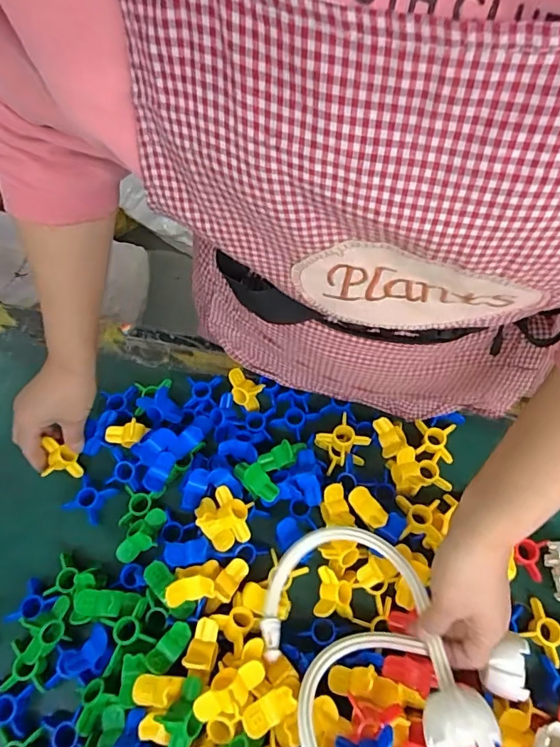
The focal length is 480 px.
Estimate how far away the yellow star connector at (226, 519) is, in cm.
45.7
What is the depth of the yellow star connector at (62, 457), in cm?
49.9
